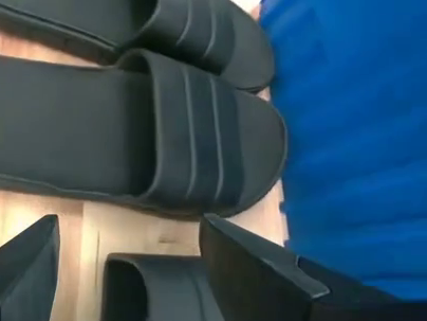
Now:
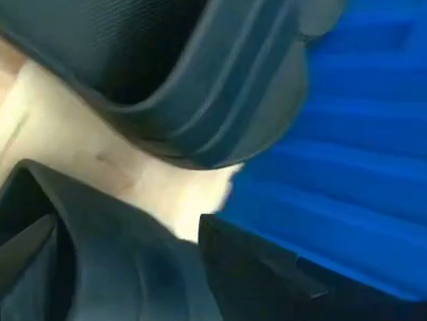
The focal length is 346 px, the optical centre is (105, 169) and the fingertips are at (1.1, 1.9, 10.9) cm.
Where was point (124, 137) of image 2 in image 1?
[170, 219]
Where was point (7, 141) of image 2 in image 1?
[96, 254]
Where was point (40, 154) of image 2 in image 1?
[118, 250]
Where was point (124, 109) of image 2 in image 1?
[148, 195]
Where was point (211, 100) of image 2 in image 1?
[194, 164]
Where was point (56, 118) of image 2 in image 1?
[118, 227]
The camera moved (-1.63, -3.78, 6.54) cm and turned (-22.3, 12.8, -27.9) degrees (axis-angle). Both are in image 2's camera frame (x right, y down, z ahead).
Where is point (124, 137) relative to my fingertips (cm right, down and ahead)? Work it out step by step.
Same point in image 1: (170, 219)
Lens distortion: small
Without the rotation = (170, 219) rotated by (22.3, -12.8, 27.9) degrees = (96, 93)
Disparity in y = 93 - 137 = -44 px
Pixels from centre = 93 - 169 = -76 px
Depth = (focal length * move down - pixels from centre * move ahead) / disparity = (346 * (-3.78) - (-76) * 6.54) / (-44) = (-1307.88 - (-497.04)) / (-44) = -810.84 / (-44) = 18.4 cm
Right of the camera = (x - centre x) * depth / focal length = (124 - 105) * 18.4 / 346 = 1.0 cm
Down from the camera = (y - centre y) * depth / focal length = (137 - 169) * 18.4 / 346 = -1.7 cm
From the fingertips = (right, down, depth) - fingertips = (1.0, -1.7, 18.4) - (1.1, 1.9, 10.9) = (-0.1, -3.6, 7.5) cm
Is that point where the fingertips would close? no
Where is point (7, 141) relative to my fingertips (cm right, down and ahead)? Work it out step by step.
Same point in image 1: (96, 254)
Lens distortion: small
Without the rotation = (96, 254) rotated by (22.3, -12.8, 27.9) degrees = (12, 89)
Disparity in y = 89 - 141 = -52 px
Pixels from centre = 89 - 169 = -80 px
Depth = (focal length * move down - pixels from centre * move ahead) / disparity = (346 * (-3.78) - (-80) * 6.54) / (-52) = (-1307.88 - (-523.2)) / (-52) = -784.68 / (-52) = 15.1 cm
Right of the camera = (x - centre x) * depth / focal length = (7 - 105) * 15.1 / 346 = -4.3 cm
Down from the camera = (y - centre y) * depth / focal length = (141 - 169) * 15.1 / 346 = -1.2 cm
From the fingertips = (right, down, depth) - fingertips = (-4.3, -1.2, 15.1) - (1.1, 1.9, 10.9) = (-5.4, -3.1, 4.2) cm
Is that point where the fingertips would close? no
